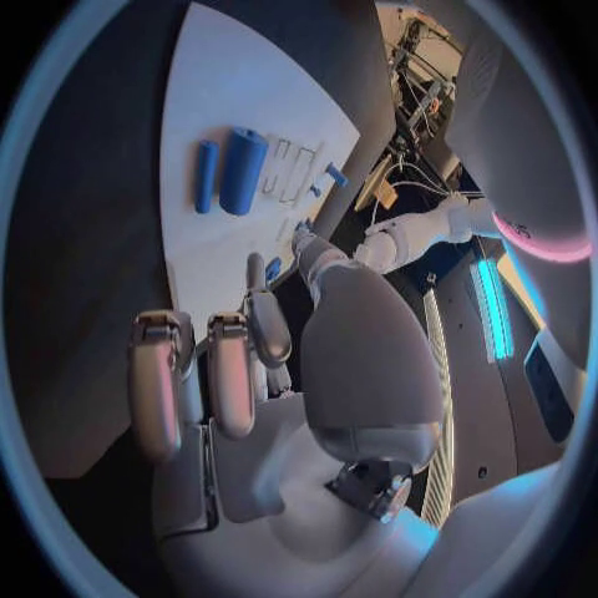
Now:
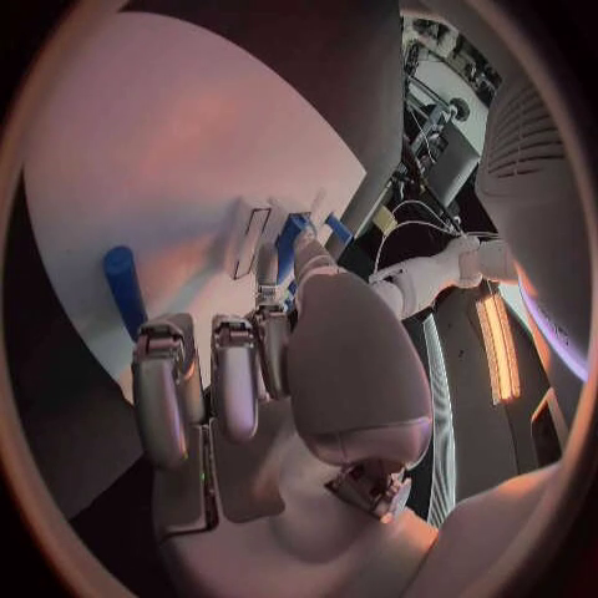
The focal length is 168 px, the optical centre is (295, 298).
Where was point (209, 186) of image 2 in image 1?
[256, 123]
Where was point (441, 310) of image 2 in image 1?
[442, 286]
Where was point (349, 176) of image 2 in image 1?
[346, 136]
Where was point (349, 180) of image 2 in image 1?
[346, 139]
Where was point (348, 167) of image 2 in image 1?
[345, 130]
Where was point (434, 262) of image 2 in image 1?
[425, 218]
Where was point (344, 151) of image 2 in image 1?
[340, 114]
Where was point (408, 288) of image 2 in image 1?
[401, 239]
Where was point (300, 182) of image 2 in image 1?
[308, 133]
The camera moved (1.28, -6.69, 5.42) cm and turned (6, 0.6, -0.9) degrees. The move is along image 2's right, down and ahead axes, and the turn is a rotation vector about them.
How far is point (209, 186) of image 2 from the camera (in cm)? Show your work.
Match in image 1: (256, 123)
Lens distortion: too large to triangulate
Depth ≈ 7.9 cm
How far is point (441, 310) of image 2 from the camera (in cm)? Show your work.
Match in image 1: (442, 286)
Lens distortion: too large to triangulate
Depth ≈ 221.0 cm
